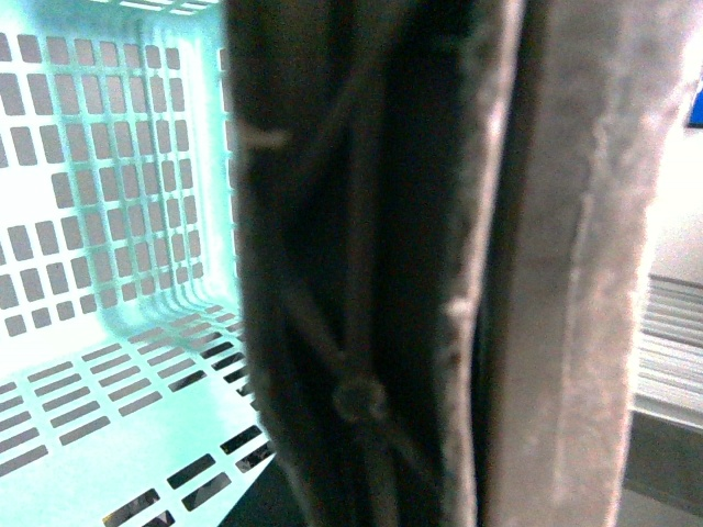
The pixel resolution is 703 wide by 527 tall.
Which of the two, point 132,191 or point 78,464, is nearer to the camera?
point 78,464

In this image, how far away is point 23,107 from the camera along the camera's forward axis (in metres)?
0.233

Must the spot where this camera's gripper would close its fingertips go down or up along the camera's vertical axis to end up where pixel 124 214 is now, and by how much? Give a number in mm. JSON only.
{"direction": "up", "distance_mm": 57}

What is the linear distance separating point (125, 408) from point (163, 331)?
0.075m

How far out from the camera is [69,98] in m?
0.247

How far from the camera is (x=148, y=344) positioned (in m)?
0.296

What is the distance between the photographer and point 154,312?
1.037ft

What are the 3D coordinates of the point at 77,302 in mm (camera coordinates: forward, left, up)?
(282, 177, -22)

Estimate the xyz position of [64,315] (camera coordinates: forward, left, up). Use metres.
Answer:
(0.277, 0.183, -0.030)

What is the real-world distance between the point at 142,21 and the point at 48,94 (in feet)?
0.224

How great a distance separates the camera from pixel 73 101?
0.248 metres

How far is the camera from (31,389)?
10.00 inches

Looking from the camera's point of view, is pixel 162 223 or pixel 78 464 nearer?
pixel 78 464

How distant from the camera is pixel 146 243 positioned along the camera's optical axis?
0.304 m

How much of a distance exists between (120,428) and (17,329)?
97 mm

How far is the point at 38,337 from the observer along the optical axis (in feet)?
0.882

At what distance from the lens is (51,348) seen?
0.899 feet

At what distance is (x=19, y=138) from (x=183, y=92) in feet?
0.320

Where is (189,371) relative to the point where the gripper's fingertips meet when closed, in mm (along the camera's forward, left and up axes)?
(171, 109, -43)

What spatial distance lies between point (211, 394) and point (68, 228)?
0.135 metres

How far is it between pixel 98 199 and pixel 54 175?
2.7cm

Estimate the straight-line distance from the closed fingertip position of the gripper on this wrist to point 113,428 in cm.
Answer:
19.5

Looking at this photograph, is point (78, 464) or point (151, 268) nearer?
point (78, 464)

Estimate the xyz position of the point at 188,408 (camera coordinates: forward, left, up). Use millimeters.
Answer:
(244, 91, -78)
